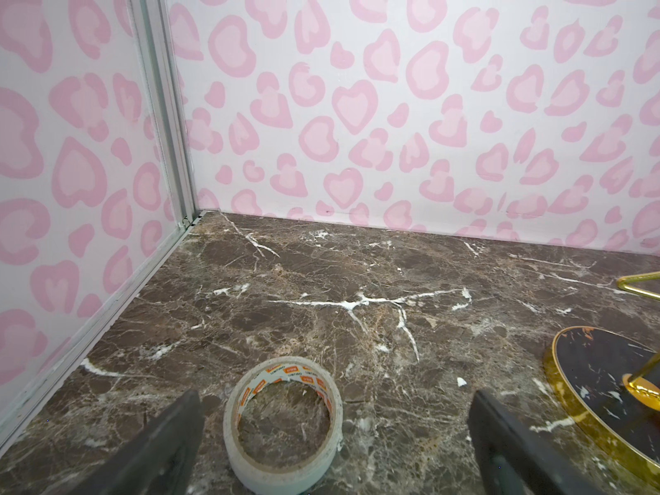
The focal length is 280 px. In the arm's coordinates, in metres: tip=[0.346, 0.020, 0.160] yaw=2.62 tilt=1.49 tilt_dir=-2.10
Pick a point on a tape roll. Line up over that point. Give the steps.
Tape roll: pixel (267, 480)
Spot straight below the gripper: below the picture
Gap right in the picture: about -0.029 m
Gap up in the picture: about 0.028 m
Picture right, in the arm's axes = (cos(yaw), sin(yaw)) = (cos(2.62), sin(2.62)) = (-0.867, 0.498)
Picture up, in the arm's axes = (-sin(yaw), cos(yaw)) = (-0.498, -0.867)
Move = gap right * picture right + gap up * picture up = -0.029 * (-0.867, 0.498) + 0.028 * (-0.498, -0.867) = (0.011, -0.039) m
Target = tip + move = (0.346, 0.020) + (0.011, -0.039) = (0.357, -0.019) m
Length of the move = sqrt(0.011^2 + (-0.039)^2) = 0.041 m
Lined up to begin with (within 0.02 m)? 0.041 >= 0.02, so no
